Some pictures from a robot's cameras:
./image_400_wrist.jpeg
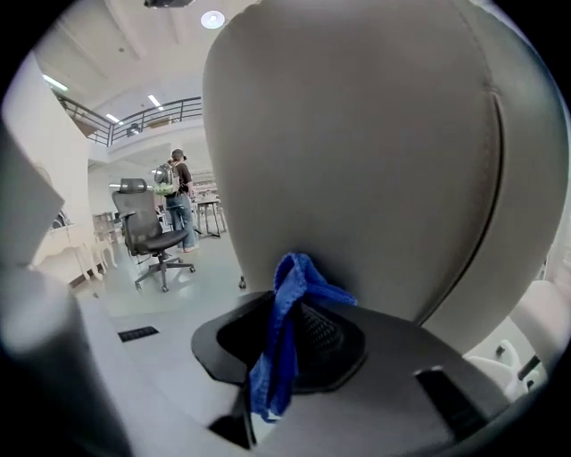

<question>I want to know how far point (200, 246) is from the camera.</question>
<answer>roughly 6.9 feet</answer>
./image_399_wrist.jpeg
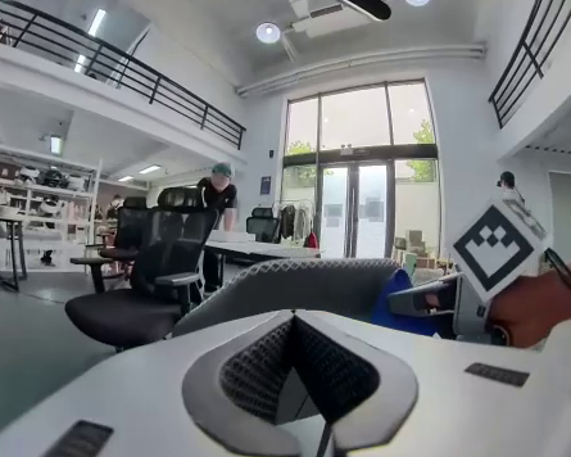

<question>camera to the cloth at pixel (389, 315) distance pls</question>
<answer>roughly 0.8 feet</answer>
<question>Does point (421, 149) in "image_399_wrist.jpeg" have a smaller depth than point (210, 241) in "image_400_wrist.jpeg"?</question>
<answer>no</answer>
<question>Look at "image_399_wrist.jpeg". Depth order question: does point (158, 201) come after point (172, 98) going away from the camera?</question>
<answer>no</answer>
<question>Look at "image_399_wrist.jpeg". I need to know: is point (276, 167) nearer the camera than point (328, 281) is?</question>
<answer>no</answer>
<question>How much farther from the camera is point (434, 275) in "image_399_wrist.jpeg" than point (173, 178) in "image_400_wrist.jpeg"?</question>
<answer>2.4 feet</answer>
